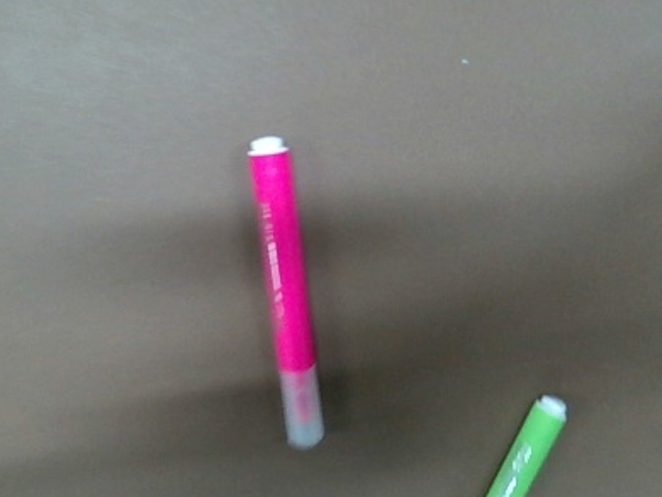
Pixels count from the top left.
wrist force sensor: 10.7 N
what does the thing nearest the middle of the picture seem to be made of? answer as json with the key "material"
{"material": "plastic"}
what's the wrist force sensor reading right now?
the wrist force sensor reads 10.7 N.
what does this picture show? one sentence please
a bright pink marker and part of a green one lying on a plain brownish surface.
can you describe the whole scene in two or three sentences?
a bright pink marker with a cloudy see-through cap lies near the middle of a plain grey-brown surface. a green marker pokes in at the bottom right, cut off by the edge of the picture. the image is a bit blurry, with soft shadows across the surface.
how far apart the spot at pixel (528, 70) and the pink marker seen at (284, 289)
No need to be exact. Say it as you would aloud.
Thirteen centimetres
